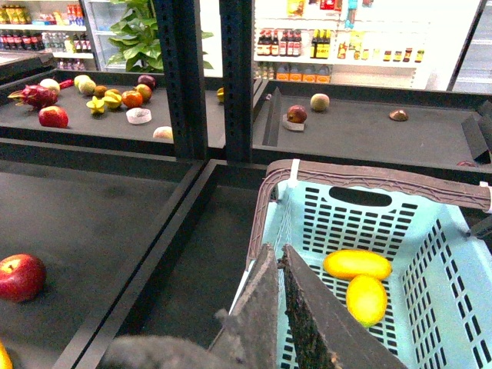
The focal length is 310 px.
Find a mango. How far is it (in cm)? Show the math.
Pixel: (357, 264)
Edges: (322, 264), (390, 264)
Size in pixels = 390 - 322 = 68 px
Physical size ~ 11.8 cm
Distance from the camera = focal length * physical size / size in pixels = 310 * 11.8 / 68 = 53.8 cm
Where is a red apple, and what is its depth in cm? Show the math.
Pixel: (21, 277)
Edges: (23, 253), (23, 301)
Size in pixels = 301 - 253 = 48 px
Physical size ~ 8.4 cm
Distance from the camera = focal length * physical size / size in pixels = 310 * 8.4 / 48 = 54.2 cm
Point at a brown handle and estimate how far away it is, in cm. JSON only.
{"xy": [369, 179], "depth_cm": 33.5}
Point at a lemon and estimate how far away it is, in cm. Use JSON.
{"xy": [367, 299], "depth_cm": 47.5}
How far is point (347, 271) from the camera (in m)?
0.542
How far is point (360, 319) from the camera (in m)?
0.476
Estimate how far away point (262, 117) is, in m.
1.291
